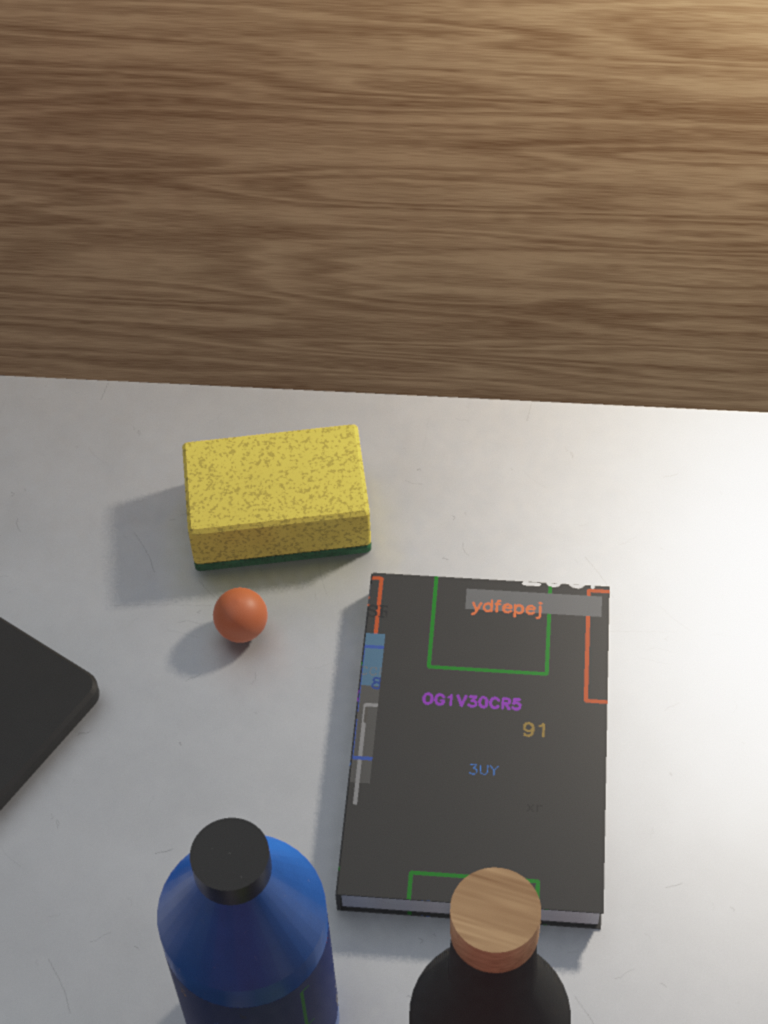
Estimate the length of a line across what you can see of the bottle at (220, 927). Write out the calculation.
True span ≈ 6.6 cm
Endpoints: (159, 935), (327, 915)
Apparent span = √((327 - 159)² + (935 - 915)²) = 169 px
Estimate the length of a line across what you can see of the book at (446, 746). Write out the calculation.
True span ≈ 12.2 cm
Endpoints: (353, 739), (606, 758)
Apparent span = √((606 - 353)² + (758 - 739)²) = 254 px
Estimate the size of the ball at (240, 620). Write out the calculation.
True span ≈ 2.7 cm
Endpoints: (240, 588), (240, 642)
Apparent span = 642 - 588 = 54 px
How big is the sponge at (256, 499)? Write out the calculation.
True span ≈ 9.3 cm
Endpoints: (186, 507), (365, 487)
Apparent span = √((365 - 186)² + (507 - 487)²) = 180 px
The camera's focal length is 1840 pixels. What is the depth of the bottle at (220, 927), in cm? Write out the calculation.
Depth = focal length · true span / apparent span = 1840 · 6.6 / 169 = 71.9 cm
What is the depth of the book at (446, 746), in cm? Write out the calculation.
Depth = focal length · true span / apparent span = 1840 · 12.2 / 254 = 88.4 cm
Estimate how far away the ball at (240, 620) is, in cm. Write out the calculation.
Depth = focal length · true span / apparent span = 1840 · 2.7 / 54 = 92.0 cm
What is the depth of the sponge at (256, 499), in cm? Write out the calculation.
Depth = focal length · true span / apparent span = 1840 · 9.3 / 180 = 95.1 cm
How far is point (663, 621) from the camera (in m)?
0.943
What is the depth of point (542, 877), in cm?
84.2
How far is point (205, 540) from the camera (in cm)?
94.7
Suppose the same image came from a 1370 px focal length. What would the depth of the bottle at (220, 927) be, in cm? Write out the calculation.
Depth = focal length · true span / apparent span = 1370 · 6.6 / 169 = 53.5 cm
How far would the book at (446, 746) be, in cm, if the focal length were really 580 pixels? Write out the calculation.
Depth = focal length · true span / apparent span = 580 · 12.2 / 254 = 27.9 cm
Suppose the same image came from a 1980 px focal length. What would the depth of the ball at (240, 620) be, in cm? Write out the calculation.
Depth = focal length · true span / apparent span = 1980 · 2.7 / 54 = 99.0 cm
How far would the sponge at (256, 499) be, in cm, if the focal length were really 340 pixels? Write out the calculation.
Depth = focal length · true span / apparent span = 340 · 9.3 / 180 = 17.6 cm
